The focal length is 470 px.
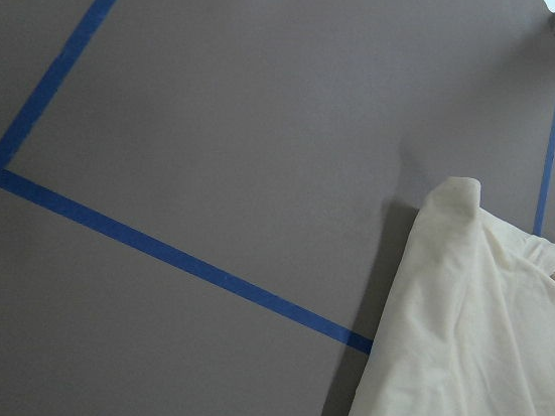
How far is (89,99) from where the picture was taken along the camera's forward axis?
0.275 metres

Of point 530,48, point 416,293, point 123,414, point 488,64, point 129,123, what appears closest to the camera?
point 123,414

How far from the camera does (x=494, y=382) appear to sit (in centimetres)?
35.9

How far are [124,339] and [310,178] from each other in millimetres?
159

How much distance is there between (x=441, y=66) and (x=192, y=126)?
235 mm

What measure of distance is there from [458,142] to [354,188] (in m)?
0.121

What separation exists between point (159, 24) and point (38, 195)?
5.20 inches

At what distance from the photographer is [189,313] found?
10.95 inches

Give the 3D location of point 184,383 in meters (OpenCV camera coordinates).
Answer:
(-0.053, 0.100, 0.270)

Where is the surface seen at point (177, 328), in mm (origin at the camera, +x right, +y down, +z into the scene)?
(-58, 70, 274)

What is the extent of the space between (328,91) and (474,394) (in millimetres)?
250

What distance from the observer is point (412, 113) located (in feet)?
1.255

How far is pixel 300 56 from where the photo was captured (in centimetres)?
34.4

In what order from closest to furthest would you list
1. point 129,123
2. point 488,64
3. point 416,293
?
point 129,123, point 416,293, point 488,64

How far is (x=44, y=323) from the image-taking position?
24.6 centimetres

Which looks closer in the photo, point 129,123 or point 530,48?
point 129,123

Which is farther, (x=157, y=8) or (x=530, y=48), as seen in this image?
(x=530, y=48)

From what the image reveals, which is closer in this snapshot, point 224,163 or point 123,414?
point 123,414

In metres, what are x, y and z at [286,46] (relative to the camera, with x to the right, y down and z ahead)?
(0.007, -0.118, 0.341)

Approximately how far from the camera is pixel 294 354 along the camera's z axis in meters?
0.302

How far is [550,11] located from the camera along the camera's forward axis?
0.490 m

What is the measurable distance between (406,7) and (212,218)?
10.17 inches

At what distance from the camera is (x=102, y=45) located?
0.931 feet
